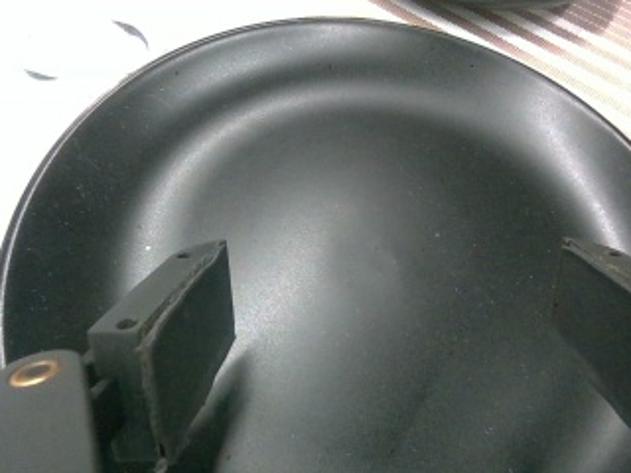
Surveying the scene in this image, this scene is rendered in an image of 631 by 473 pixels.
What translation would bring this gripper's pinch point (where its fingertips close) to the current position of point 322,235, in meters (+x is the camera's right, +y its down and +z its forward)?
(-0.017, -0.008, 0.038)

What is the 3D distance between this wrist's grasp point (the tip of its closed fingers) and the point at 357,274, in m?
0.03

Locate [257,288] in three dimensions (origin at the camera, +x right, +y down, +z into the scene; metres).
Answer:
(-0.018, 0.017, 0.140)

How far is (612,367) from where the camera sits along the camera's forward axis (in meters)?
0.07

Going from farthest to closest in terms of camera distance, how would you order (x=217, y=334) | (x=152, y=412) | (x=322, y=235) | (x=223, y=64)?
1. (x=223, y=64)
2. (x=322, y=235)
3. (x=217, y=334)
4. (x=152, y=412)

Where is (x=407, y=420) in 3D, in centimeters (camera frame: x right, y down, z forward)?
(2.6, 5.2, 11.9)

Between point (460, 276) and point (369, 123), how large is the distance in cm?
7.5

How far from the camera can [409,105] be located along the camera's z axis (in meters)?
0.18

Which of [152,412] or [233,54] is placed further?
[233,54]

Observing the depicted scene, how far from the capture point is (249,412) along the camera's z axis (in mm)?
119

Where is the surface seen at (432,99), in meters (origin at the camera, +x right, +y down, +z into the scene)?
(0.051, -0.060, 0.182)

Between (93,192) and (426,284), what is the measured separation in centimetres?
11.0

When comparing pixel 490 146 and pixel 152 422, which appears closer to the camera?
pixel 152 422

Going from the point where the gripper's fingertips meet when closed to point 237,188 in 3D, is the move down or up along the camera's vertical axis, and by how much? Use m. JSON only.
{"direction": "up", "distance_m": 0.025}

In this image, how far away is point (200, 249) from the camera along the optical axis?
0.312ft

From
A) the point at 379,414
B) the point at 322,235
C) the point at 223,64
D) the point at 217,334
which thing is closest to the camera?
the point at 217,334

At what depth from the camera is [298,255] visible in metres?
0.15

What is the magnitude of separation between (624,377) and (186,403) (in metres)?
0.08

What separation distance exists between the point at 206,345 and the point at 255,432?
0.04 m

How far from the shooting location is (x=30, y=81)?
0.20 metres

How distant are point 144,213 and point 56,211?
0.083 feet

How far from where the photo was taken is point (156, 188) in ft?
0.50

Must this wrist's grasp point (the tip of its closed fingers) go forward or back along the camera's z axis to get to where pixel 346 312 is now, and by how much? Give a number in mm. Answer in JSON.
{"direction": "forward", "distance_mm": 24}

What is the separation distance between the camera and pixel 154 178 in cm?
15.2

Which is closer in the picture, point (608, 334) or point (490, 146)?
point (608, 334)

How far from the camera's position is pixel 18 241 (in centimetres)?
11.9

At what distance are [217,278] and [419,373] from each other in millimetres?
70
